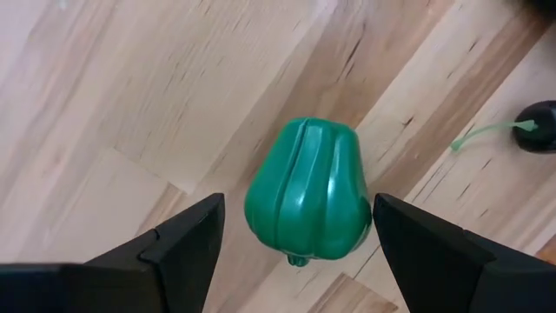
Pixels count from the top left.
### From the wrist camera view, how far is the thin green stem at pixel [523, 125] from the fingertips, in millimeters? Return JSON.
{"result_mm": 108}

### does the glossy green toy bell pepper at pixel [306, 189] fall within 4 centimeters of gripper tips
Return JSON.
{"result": true}

